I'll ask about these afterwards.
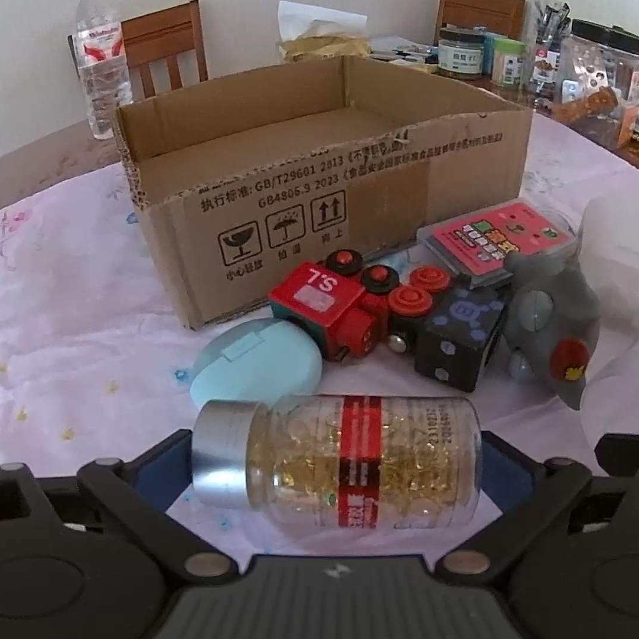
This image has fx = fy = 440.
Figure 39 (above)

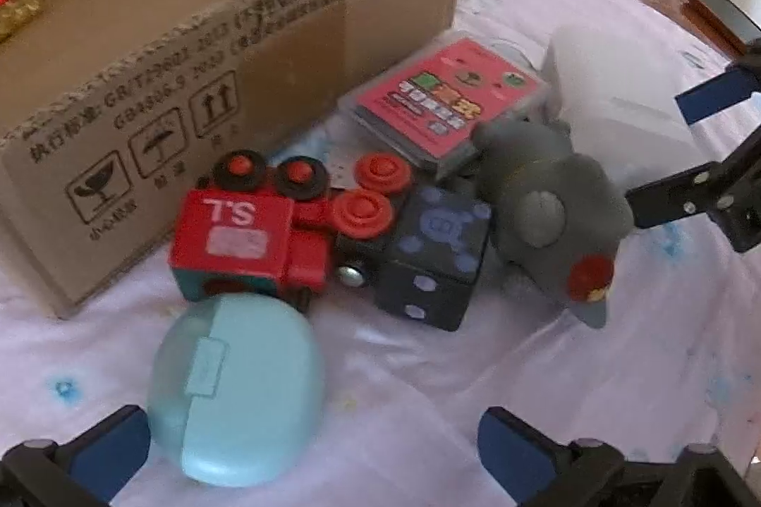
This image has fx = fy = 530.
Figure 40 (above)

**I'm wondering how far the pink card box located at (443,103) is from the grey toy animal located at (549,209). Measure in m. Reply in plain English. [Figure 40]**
0.08 m or so.

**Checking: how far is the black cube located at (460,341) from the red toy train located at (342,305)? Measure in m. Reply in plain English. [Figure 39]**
approx 0.05 m

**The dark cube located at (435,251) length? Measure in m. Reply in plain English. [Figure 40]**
My estimate is 0.04 m.

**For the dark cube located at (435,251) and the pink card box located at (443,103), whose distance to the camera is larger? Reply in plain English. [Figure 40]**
It's the pink card box.

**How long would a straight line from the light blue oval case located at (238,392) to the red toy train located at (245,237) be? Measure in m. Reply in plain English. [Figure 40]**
Best guess: 0.05 m.

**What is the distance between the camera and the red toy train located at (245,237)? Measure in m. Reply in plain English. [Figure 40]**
It's about 0.16 m away.

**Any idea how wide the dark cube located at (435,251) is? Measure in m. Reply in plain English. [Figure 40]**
About 0.03 m, judging by the image.

